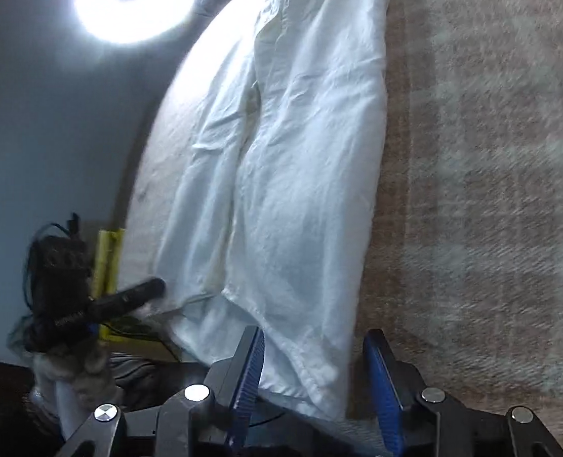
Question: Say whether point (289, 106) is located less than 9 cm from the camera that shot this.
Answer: no

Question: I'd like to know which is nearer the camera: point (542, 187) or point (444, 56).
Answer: point (542, 187)

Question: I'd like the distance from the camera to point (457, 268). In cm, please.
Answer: 10.8

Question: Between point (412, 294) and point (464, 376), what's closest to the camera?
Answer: point (464, 376)

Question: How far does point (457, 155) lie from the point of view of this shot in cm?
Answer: 11.9

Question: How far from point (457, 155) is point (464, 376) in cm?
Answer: 9.2

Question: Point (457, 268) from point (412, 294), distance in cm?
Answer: 2.2

